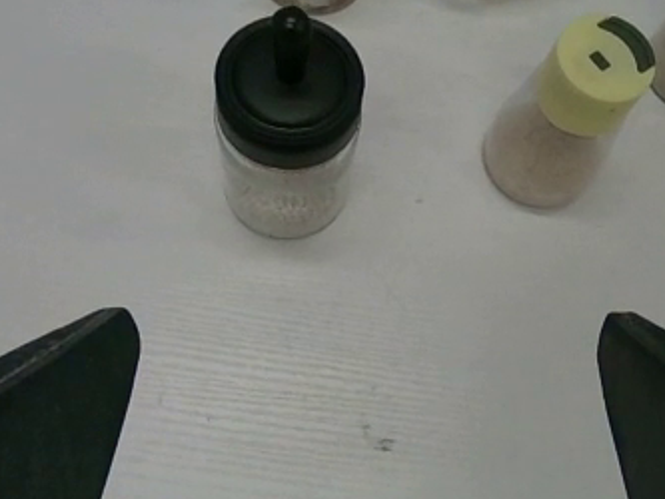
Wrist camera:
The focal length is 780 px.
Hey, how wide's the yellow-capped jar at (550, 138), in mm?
48 mm

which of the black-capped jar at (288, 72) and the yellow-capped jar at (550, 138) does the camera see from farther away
the yellow-capped jar

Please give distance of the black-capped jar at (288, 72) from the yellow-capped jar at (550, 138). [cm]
13.5 cm

